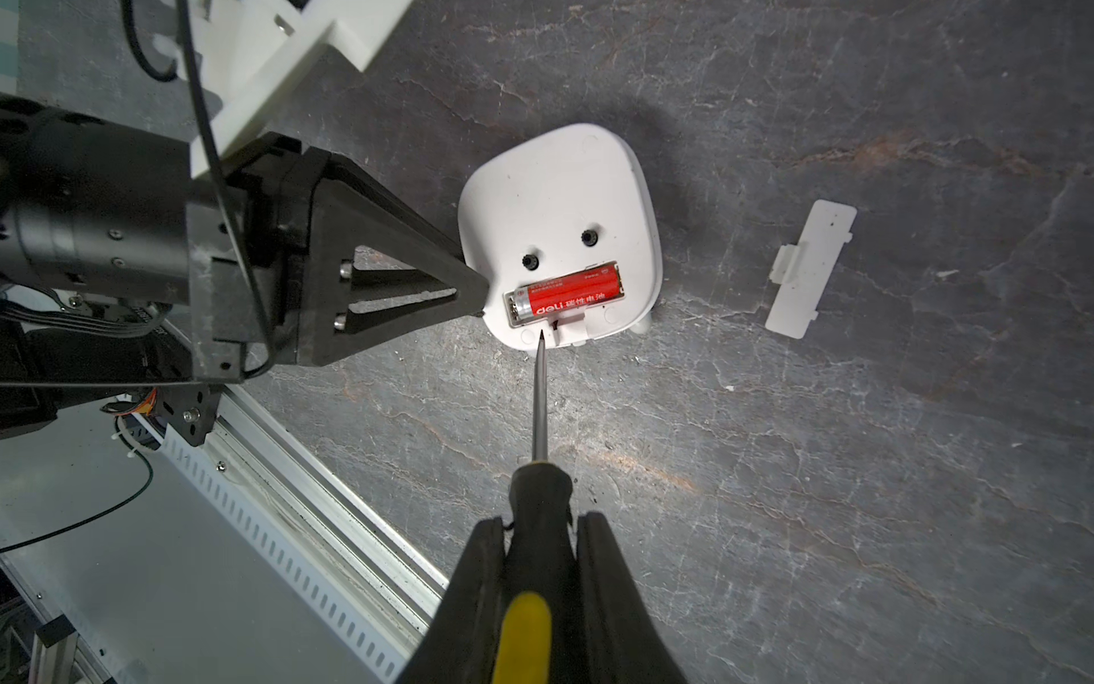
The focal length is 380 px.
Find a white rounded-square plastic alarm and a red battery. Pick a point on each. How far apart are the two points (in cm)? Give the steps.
White rounded-square plastic alarm: pixel (556, 207), depth ≈ 17.5 cm
Red battery: pixel (594, 286), depth ≈ 17.4 cm
Difference across the image ≈ 3.8 cm
Depth difference = 17.5 − 17.4 = 0.1 cm
Distance = √(difference across the image² + depth difference²) = √(3.8² + 0.1²) = 3.8 cm
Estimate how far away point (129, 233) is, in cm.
12.3
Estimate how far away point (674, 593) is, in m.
0.225
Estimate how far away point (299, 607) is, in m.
0.343
